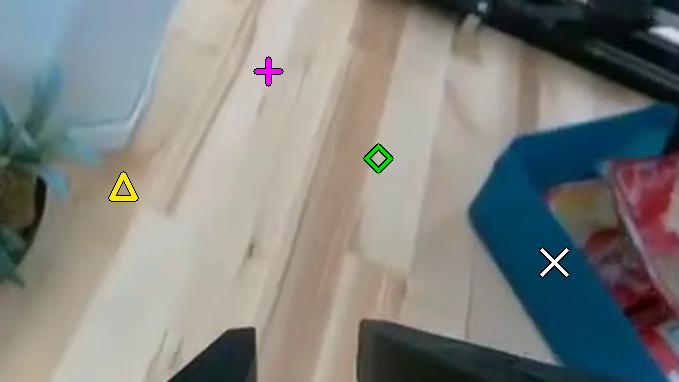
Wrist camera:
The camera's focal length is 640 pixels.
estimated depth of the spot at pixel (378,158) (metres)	0.490
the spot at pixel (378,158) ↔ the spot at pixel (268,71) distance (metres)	0.109
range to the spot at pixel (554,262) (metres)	0.420
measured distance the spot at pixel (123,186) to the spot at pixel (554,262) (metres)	0.275
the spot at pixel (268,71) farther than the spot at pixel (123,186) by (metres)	0.113
